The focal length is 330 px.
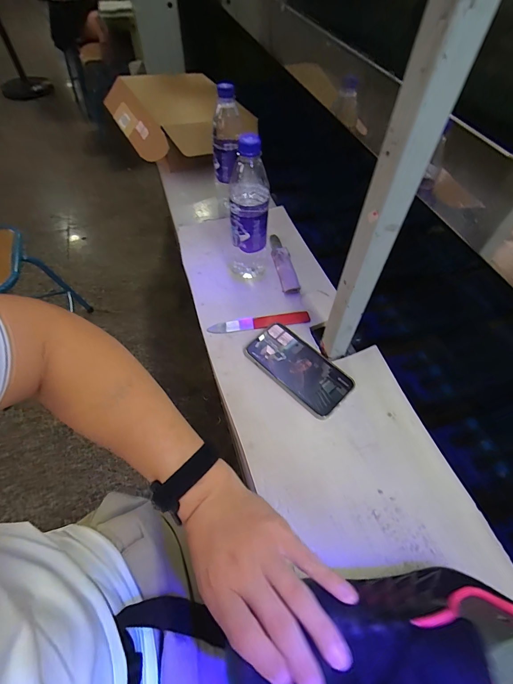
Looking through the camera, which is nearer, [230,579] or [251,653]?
[251,653]

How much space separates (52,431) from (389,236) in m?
1.27

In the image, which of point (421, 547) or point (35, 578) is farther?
point (421, 547)

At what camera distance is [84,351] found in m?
0.32

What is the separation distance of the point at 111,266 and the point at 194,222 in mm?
1073

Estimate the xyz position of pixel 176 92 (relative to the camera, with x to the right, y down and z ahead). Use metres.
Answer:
(-0.210, -0.654, 0.877)

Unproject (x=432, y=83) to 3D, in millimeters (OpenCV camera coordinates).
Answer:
(118, -174, 225)

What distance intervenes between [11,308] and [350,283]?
341 mm

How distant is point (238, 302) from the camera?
22.71 inches

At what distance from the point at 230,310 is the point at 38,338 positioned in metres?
0.31

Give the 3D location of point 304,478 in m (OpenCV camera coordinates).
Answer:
(0.061, 0.172, 0.419)

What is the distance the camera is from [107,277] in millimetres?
1598

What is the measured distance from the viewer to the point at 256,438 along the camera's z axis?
44.5cm

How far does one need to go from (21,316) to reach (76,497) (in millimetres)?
992

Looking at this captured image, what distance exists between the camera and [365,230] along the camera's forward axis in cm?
33.4

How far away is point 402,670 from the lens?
23.2cm

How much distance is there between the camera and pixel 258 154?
45.9 cm

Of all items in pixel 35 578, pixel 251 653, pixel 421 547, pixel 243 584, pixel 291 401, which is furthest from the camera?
pixel 291 401

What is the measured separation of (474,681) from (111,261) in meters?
1.77

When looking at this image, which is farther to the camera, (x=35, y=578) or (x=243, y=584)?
(x=35, y=578)

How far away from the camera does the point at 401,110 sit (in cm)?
25.3

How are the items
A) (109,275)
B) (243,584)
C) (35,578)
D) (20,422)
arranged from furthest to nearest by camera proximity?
(109,275)
(20,422)
(35,578)
(243,584)

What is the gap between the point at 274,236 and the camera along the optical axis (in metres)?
0.69
